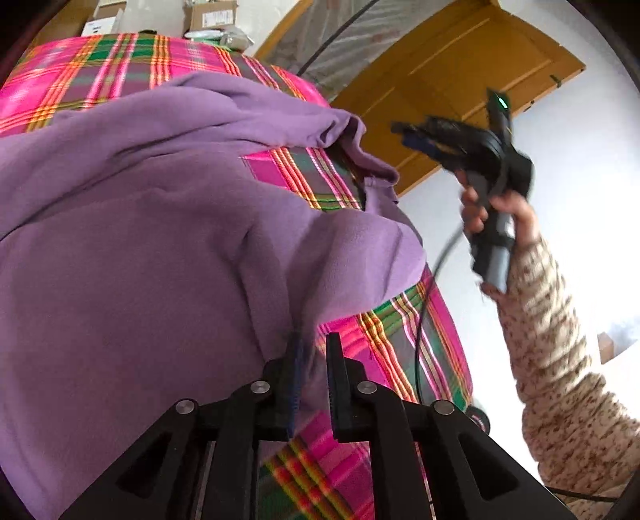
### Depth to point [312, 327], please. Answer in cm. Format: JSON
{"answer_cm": 13.0}

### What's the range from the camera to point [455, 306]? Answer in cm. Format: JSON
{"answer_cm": 134.3}

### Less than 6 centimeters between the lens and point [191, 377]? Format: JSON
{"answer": false}

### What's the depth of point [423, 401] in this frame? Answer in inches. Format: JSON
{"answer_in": 8.9}

